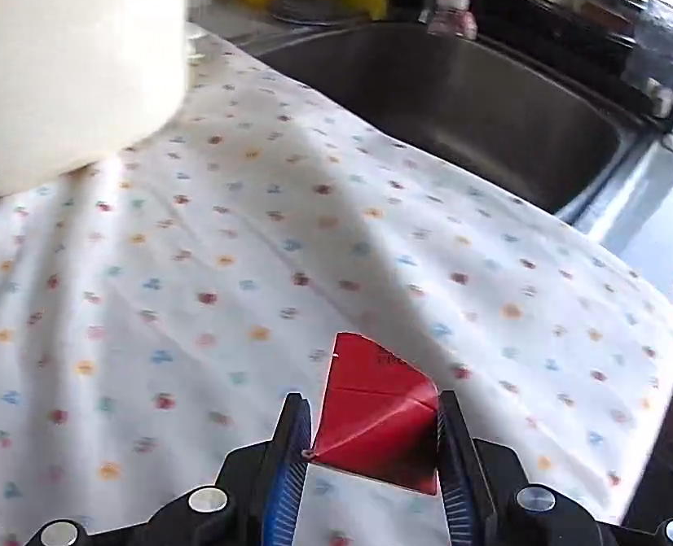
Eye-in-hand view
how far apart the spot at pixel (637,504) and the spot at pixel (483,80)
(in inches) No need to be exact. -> Approximately 37 in
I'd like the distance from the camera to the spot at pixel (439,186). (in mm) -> Approximately 298 mm
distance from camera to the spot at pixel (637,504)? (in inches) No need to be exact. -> Approximately 34 in
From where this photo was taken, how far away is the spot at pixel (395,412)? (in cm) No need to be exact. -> Approximately 10 cm
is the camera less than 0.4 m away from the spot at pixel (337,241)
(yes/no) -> Yes
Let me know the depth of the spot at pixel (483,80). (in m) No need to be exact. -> Approximately 0.55 m
